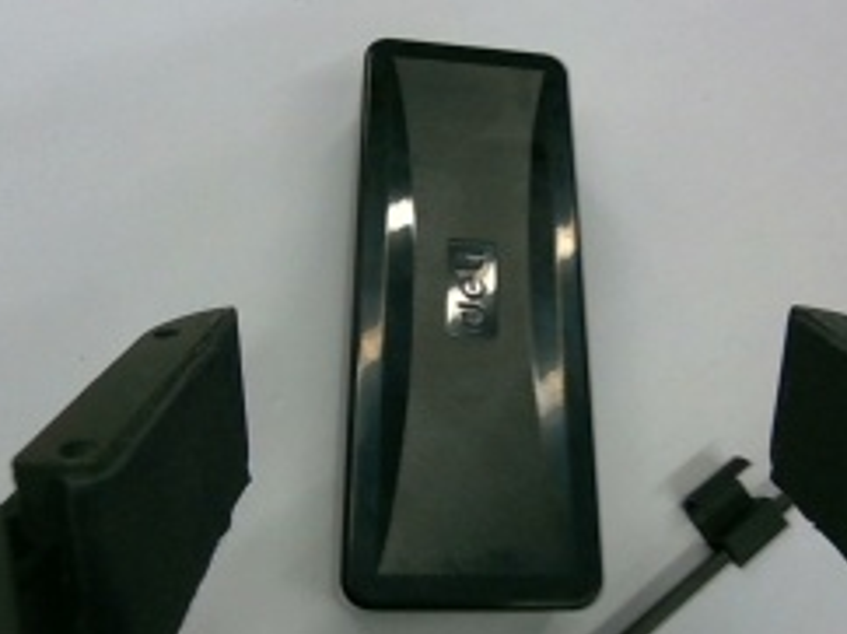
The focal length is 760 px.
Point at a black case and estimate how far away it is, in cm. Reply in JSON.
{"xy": [470, 488], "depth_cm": 14.6}
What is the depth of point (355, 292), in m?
0.158
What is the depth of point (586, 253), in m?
0.199
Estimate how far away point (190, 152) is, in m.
0.193
